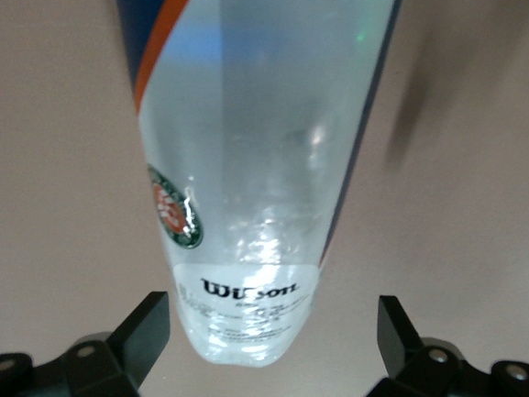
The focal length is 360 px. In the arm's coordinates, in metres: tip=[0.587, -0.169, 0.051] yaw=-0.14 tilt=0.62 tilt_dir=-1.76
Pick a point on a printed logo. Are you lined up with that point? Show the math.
Printed logo: at (181, 225)
Spot straight below the gripper: (273, 315)
Offset right in the image ≈ -0.024 m
Offset up in the image ≈ 0.071 m
Image right, in the arm's axes = (cos(yaw), sin(yaw)) = (cos(-0.14), sin(-0.14)) = (0.990, -0.140)
Image up, in the arm's axes = (-sin(yaw), cos(yaw)) = (0.140, 0.990)
Move = offset right × image right + offset up × image up = -0.024 × (0.990, -0.140) + 0.071 × (0.140, 0.990) = (-0.014, 0.074) m
Target = tip + move = (0.587, -0.169) + (-0.014, 0.074) = (0.573, -0.095) m
Length of the move = √((-0.014)² + 0.074²) = 0.075 m
Lined up (within 0.02 m)? 0.075 ≥ 0.02, so no
